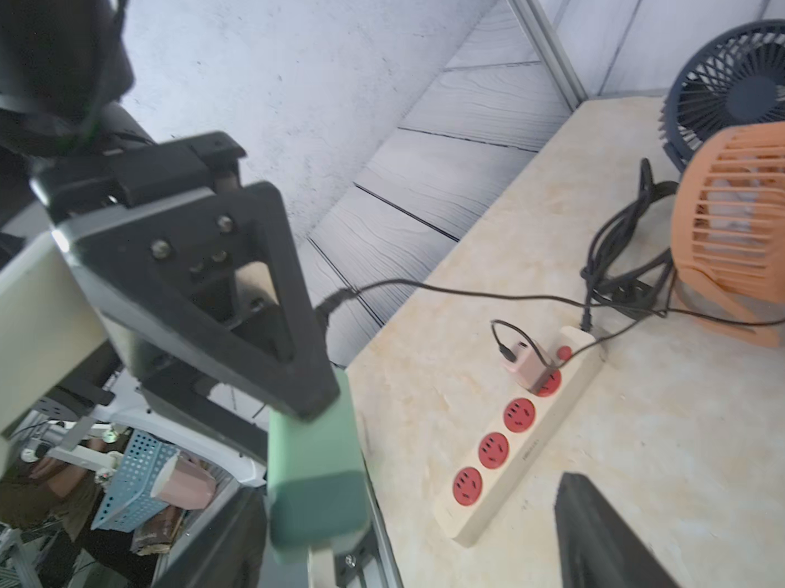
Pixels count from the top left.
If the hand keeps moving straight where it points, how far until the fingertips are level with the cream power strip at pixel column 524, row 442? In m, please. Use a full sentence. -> Depth-wise, along the approach, the cream power strip at pixel column 524, row 442 lies in front of the fingers by 0.210m.
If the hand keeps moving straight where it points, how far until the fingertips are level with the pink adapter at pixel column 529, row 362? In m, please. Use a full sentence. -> Depth-wise, along the approach, the pink adapter at pixel column 529, row 362 lies in front of the fingers by 0.245m.
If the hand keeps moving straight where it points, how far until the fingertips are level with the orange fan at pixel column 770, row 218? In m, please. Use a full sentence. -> Depth-wise, along the approach, the orange fan at pixel column 770, row 218 lies in front of the fingers by 0.188m.
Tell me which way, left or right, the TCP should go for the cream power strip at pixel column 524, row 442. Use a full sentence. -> To bring the tool in line with the cream power strip at pixel column 524, row 442, nudge it right.
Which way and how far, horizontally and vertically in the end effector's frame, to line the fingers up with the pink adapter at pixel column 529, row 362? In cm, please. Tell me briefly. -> Go 13.7cm right and 15.2cm down.
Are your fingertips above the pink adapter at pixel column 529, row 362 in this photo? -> No.
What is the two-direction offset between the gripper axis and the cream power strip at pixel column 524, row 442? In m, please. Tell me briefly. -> Go 0.132m right and 0.220m down.
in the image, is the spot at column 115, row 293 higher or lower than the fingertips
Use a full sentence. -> The spot at column 115, row 293 is higher in the image.
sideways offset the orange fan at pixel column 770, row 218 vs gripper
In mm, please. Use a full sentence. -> The arm's lateral step to align the jaws with the orange fan at pixel column 770, row 218 is 257mm right.
